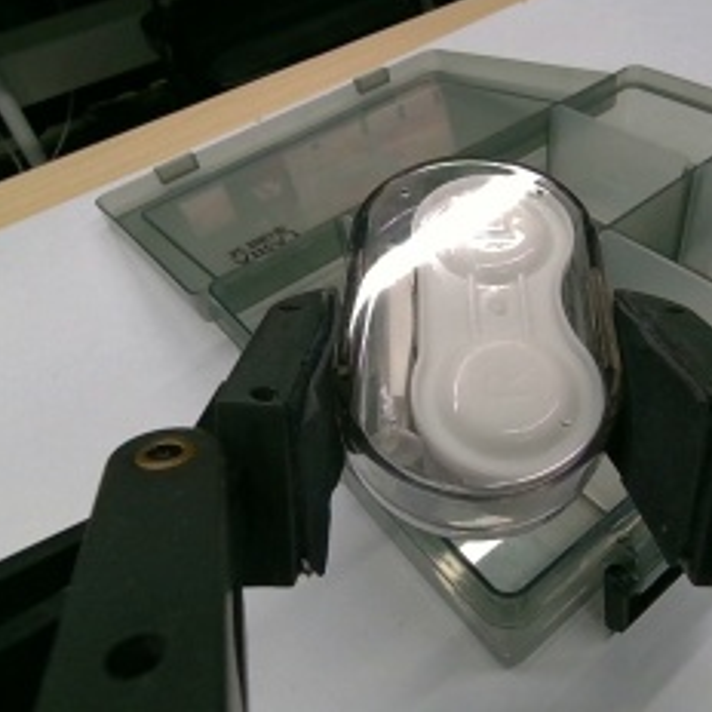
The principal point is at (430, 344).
[request] Tell me the coordinates of the capsule in the camera's frame of reference, where the axes are x forward, y left, z up, in inches.
[reply] (3.4, -0.2, 0.0)
